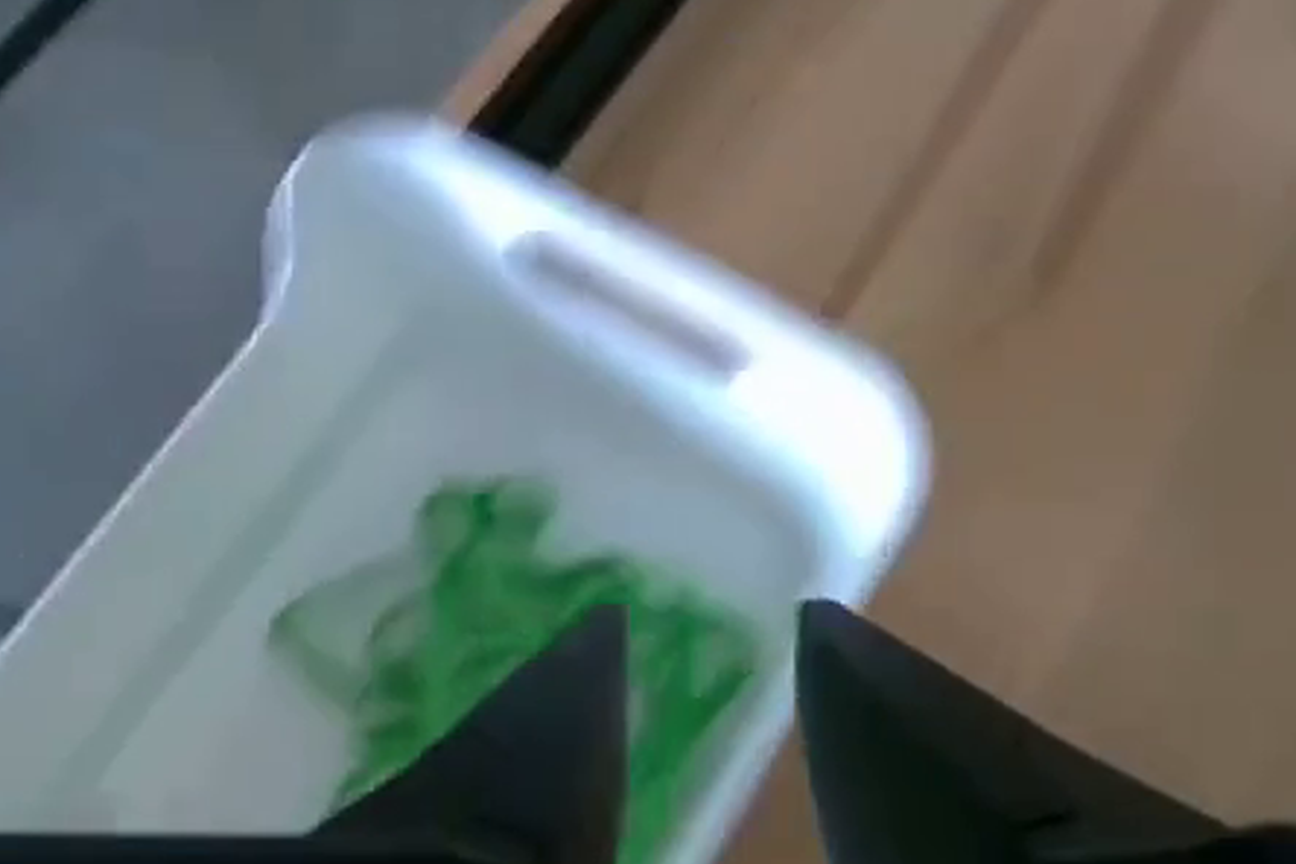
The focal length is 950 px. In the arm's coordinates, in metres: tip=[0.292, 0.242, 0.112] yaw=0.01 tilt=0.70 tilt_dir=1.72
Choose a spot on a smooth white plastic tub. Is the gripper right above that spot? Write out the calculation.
Smooth white plastic tub: pixel (497, 340)
Where the gripper would land: (744, 735)
Error right in the image ~ -0.059 m
Error up in the image ~ 0.100 m
Image right, in the arm's axes = (cos(yaw), sin(yaw)) = (cos(0.01), sin(0.01)) = (1.000, 0.010)
Image up, in the arm's axes = (-sin(yaw), cos(yaw)) = (-0.010, 1.000)
Move = error right * image right + error up * image up = -0.059 * (1.000, 0.010) + 0.100 * (-0.010, 1.000) = (-0.060, 0.099) m
Goal = tip + move = (0.292, 0.242) + (-0.060, 0.099) = (0.232, 0.341) m
Distance to move = sqrt((-0.060)**2 + 0.099**2) = 0.116 m
Lined up (within 0.02 m)? 0.116 >= 0.02, so no
